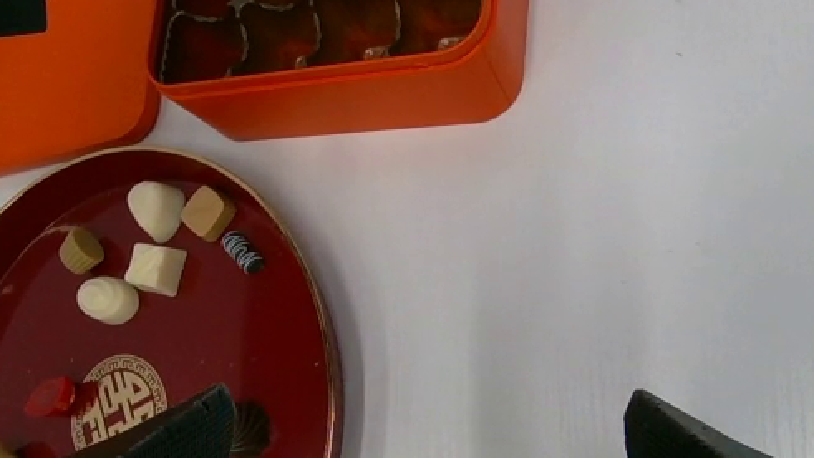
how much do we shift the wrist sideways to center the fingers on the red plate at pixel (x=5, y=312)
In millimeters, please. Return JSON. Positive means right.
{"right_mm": -275}

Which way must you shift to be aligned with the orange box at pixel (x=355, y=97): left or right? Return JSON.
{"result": "left"}

